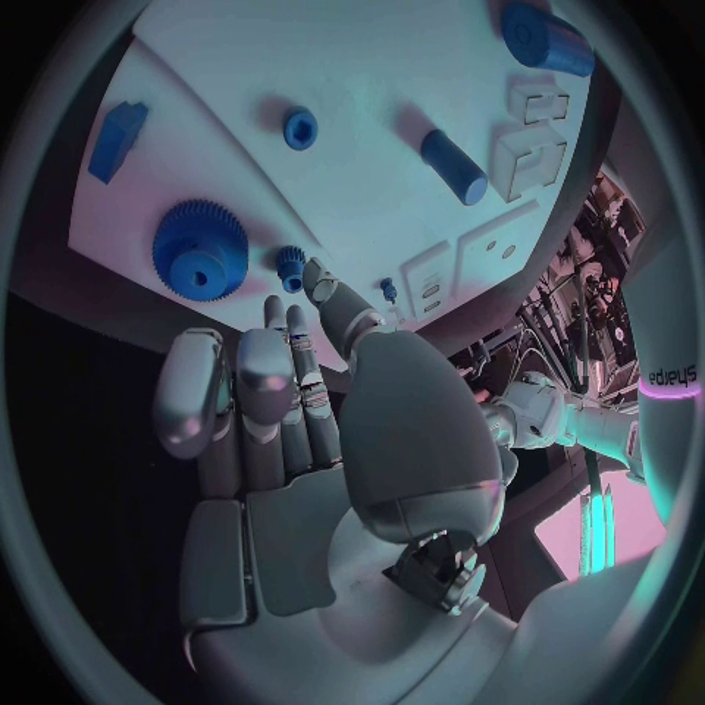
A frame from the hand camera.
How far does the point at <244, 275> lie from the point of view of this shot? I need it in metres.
0.116
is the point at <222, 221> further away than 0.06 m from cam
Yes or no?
yes
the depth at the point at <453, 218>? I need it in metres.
0.143
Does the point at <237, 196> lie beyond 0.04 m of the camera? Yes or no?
yes
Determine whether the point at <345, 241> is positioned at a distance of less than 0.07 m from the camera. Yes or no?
no
